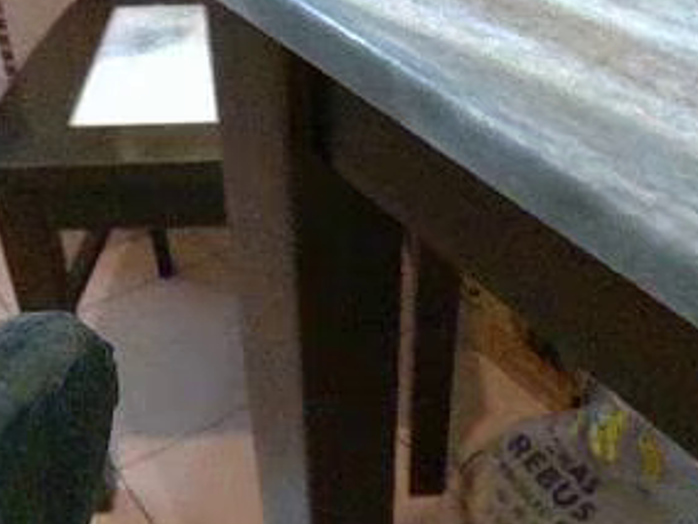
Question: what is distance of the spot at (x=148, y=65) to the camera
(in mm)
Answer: 910

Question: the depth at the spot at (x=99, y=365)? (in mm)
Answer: 96

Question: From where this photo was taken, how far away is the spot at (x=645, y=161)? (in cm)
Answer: 21.7

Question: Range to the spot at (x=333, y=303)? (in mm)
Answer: 468

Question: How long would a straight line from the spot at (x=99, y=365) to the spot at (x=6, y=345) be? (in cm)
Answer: 1.4

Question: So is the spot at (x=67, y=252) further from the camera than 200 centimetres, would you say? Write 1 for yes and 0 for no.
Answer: 0

